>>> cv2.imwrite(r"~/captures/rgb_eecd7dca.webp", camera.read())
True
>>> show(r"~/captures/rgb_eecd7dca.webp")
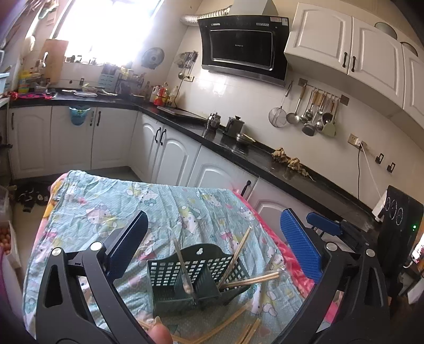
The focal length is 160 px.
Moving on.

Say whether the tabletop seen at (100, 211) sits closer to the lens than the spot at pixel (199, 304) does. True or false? false
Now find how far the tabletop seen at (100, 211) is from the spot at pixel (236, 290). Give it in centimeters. 41.1 centimeters
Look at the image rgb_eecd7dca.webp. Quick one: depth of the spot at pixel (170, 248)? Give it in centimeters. 38.4 centimeters
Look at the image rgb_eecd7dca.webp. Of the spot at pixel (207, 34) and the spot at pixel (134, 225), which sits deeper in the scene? the spot at pixel (207, 34)
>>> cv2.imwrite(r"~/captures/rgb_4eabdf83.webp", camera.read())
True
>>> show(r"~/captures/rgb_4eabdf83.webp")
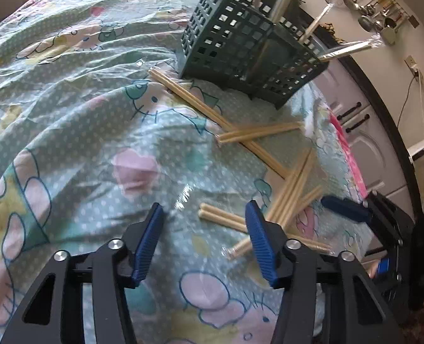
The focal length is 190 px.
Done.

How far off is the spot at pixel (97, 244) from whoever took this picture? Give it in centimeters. 9.6 centimeters
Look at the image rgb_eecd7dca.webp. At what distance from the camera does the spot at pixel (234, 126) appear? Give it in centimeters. 127.8 centimeters
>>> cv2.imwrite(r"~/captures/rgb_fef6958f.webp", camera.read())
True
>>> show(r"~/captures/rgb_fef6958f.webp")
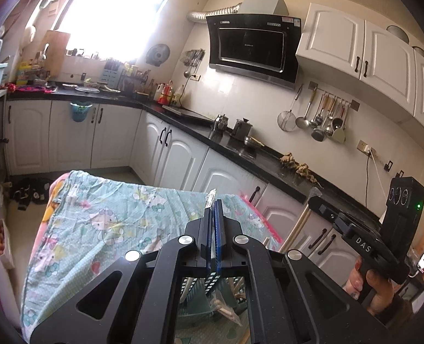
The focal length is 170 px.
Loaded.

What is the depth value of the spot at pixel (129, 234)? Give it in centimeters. 38.0 centimeters
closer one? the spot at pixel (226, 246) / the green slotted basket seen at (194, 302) the spot at pixel (226, 246)
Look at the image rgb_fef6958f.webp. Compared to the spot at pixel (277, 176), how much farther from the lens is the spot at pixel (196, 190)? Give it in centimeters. 30.5 centimeters
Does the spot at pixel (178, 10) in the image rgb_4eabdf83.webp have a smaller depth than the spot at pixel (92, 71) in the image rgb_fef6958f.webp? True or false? true
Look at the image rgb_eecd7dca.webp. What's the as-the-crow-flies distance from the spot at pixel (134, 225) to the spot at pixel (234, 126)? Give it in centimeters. 126.7 centimeters
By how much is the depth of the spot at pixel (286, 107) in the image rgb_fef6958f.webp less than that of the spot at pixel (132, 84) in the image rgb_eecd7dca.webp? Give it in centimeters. 36.4 centimeters
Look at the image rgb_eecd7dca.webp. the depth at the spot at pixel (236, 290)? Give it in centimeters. 24.0 centimeters
